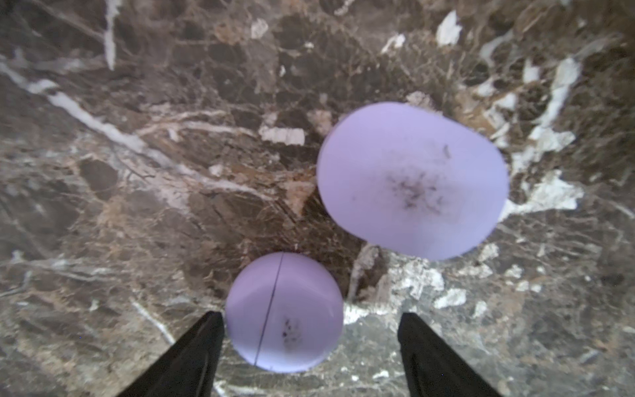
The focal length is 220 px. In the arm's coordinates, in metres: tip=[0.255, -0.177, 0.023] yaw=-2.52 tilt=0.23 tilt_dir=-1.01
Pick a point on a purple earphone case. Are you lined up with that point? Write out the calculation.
Purple earphone case: at (285, 313)
Going straight down, the gripper lands at: (310, 323)
Error right in the image ≈ -0.010 m
Error up in the image ≈ 0.011 m
Image right, in the arm's axes = (cos(yaw), sin(yaw)) = (cos(-2.52), sin(-2.52)) = (-0.813, -0.582)
Image up, in the arm's axes = (-sin(yaw), cos(yaw)) = (0.582, -0.813)
Move = error right · image right + error up · image up = -0.010 · (-0.813, -0.582) + 0.011 · (0.582, -0.813) = (0.015, -0.003) m
Goal = tip + move = (0.255, -0.177) + (0.015, -0.003) = (0.270, -0.180) m
Distance to move = √(0.015² + (-0.003)²) = 0.015 m
Lined up (within 0.02 m)? 0.015 < 0.02, so yes
